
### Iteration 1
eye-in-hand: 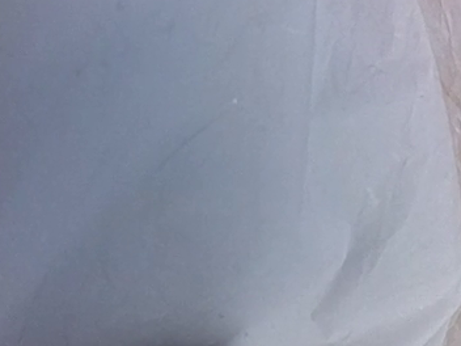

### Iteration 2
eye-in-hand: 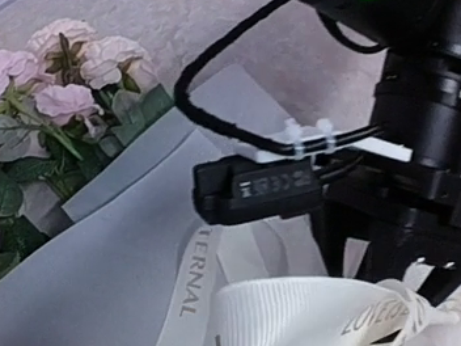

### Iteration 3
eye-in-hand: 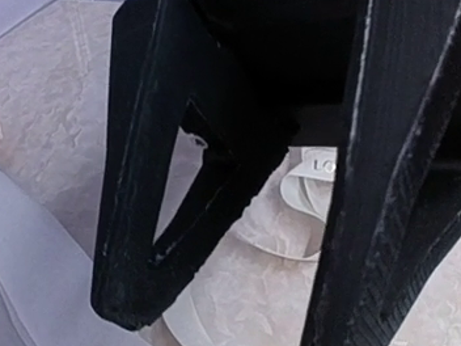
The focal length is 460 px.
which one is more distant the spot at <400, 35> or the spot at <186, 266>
spot at <186, 266>
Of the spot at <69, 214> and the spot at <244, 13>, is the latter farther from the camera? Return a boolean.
False
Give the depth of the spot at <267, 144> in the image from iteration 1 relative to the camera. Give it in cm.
11.6
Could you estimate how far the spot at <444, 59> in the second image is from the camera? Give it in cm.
20.3
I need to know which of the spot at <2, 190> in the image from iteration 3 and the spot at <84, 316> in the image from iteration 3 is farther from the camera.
spot at <2, 190> in the image from iteration 3
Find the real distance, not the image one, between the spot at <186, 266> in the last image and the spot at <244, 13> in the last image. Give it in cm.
6.1
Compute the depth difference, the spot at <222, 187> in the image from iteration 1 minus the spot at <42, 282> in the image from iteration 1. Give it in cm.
2.6
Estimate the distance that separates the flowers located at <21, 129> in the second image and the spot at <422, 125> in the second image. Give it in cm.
27.0
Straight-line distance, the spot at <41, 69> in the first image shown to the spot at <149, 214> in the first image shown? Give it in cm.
3.7
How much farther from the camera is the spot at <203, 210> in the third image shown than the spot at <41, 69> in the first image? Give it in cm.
3.0
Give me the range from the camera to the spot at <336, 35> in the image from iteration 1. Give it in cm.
13.5
